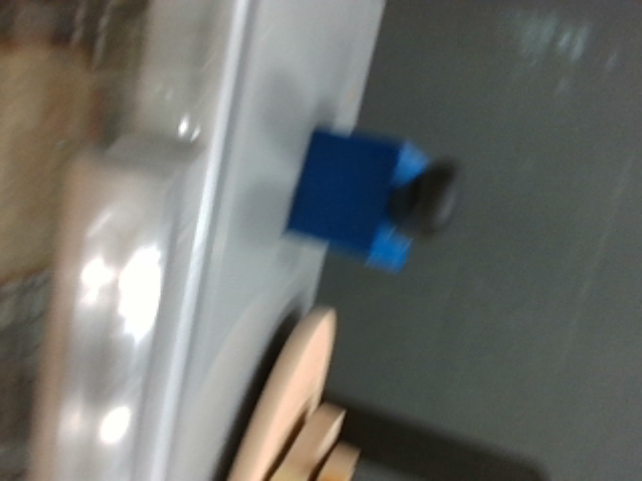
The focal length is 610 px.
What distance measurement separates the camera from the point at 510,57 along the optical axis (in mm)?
458

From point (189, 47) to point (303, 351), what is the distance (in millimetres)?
154

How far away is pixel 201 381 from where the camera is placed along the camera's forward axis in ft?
0.67

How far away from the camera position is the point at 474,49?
0.46m

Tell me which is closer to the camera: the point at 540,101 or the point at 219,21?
the point at 219,21

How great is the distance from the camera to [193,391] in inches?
7.94

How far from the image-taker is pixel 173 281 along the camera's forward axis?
0.594ft

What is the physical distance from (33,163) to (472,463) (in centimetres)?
27.1

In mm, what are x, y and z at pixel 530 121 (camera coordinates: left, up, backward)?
(-149, 87, -460)

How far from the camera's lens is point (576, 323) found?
0.47 m

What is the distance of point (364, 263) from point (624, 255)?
19.6 centimetres

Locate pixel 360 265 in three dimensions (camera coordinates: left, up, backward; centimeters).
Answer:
(-2.4, -2.3, -50.7)

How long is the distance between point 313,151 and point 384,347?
293mm

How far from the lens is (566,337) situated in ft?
1.56

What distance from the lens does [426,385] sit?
1.666 feet

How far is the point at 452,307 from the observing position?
493 millimetres

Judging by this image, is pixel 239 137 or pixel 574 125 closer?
pixel 239 137

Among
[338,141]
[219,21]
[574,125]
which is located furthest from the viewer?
[574,125]

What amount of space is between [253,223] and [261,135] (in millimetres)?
32

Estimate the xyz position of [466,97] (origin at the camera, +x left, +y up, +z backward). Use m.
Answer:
(-0.103, 0.107, -0.469)

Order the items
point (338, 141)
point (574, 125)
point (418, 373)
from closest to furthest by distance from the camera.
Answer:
point (338, 141) → point (574, 125) → point (418, 373)

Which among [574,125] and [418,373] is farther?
[418,373]

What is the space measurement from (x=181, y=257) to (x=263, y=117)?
0.05m
